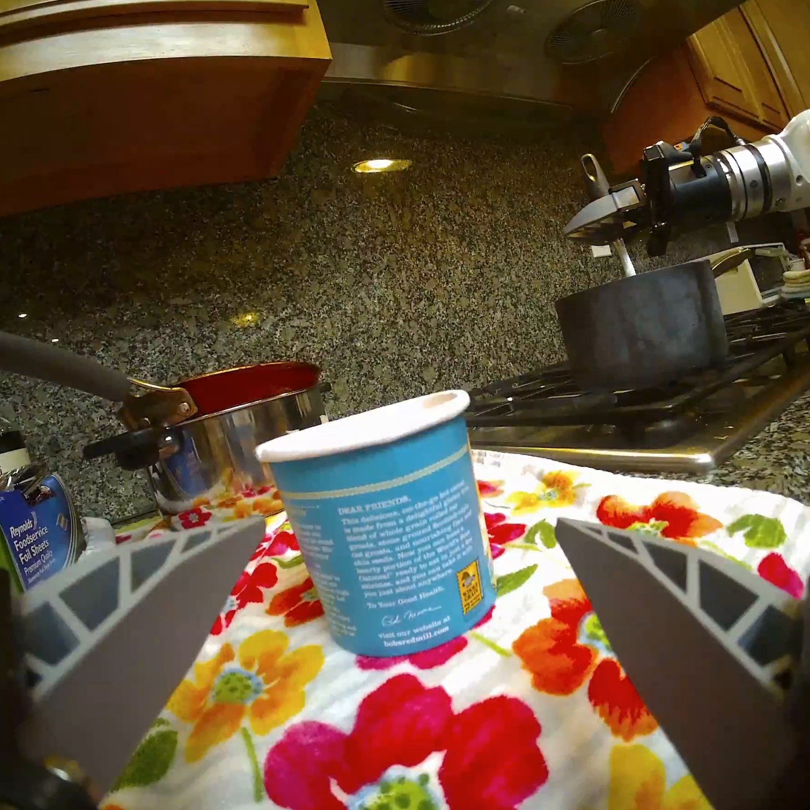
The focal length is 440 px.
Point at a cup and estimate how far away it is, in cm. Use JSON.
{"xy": [388, 519], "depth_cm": 14.5}
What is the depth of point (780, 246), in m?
1.136
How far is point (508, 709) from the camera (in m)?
0.115
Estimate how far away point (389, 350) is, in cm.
77.9
